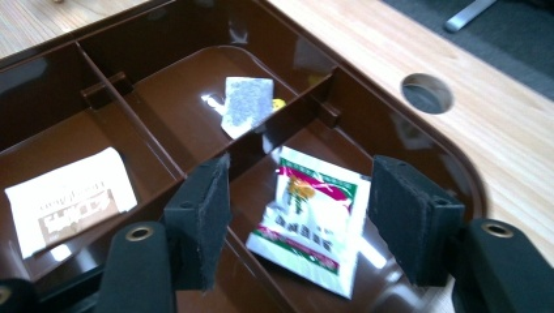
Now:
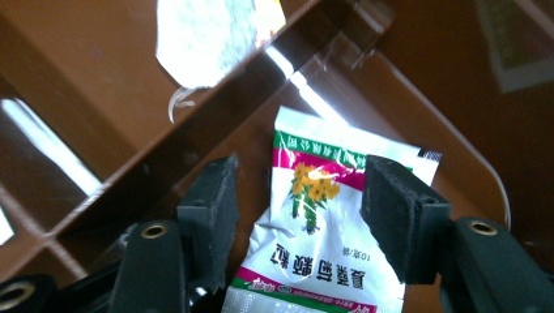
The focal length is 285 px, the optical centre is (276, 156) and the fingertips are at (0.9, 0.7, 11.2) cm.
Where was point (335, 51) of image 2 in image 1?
[314, 128]
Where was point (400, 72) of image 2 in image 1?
[350, 138]
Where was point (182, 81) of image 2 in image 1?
[232, 137]
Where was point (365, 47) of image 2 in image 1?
[330, 126]
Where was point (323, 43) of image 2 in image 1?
[306, 123]
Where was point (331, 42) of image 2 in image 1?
[311, 123]
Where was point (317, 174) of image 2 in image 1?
[303, 183]
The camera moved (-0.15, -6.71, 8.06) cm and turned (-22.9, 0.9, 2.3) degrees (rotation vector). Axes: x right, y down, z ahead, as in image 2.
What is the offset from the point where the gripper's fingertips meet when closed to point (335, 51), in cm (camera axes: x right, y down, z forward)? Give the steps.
In image 1: (314, 128)
Lens distortion: small
Corrected for the turn = (314, 128) rotated by (22.9, -0.9, -2.3) degrees = (310, 0)
Parallax in y = 0 - 51 = -51 px
Pixels from centre = 0 - 156 = -156 px
Depth = (focal length * move down - pixels from centre * move ahead) / parallax = (285 * (-6.71) - (-156) * 8.06) / (-51) = (-1912.35 - (-1257.36)) / (-51) = -654.99 / (-51) = 12.8 cm
Right of the camera = (x - centre x) * depth / focal length = (335 - 276) * 12.8 / 285 = 2.6 cm
Down from the camera = (y - centre y) * depth / focal length = (51 - 156) * 12.8 / 285 = -4.7 cm
From the fingertips = (right, down, depth) - fingertips = (2.6, -4.7, 12.8) - (0.9, 0.7, 11.2) = (1.7, -5.4, 1.6) cm
Would closing now pinch that exact spot? no
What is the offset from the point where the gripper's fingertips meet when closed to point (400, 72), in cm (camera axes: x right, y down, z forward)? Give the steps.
In image 1: (350, 138)
Lens distortion: small
Corrected for the turn = (350, 138) rotated by (22.9, -0.9, -2.3) degrees = (350, 11)
Parallax in y = 11 - 72 = -61 px
Pixels from centre = 11 - 156 = -145 px
Depth = (focal length * move down - pixels from centre * move ahead) / parallax = (285 * (-6.71) - (-145) * 8.06) / (-61) = (-1912.35 - (-1168.7)) / (-61) = -743.65 / (-61) = 12.2 cm
Right of the camera = (x - centre x) * depth / focal length = (400 - 276) * 12.2 / 285 = 5.3 cm
Down from the camera = (y - centre y) * depth / focal length = (72 - 156) * 12.2 / 285 = -3.6 cm
From the fingertips = (right, down, depth) - fingertips = (5.3, -3.6, 12.2) - (0.9, 0.7, 11.2) = (4.4, -4.3, 1.0) cm
Would closing now pinch that exact spot? no
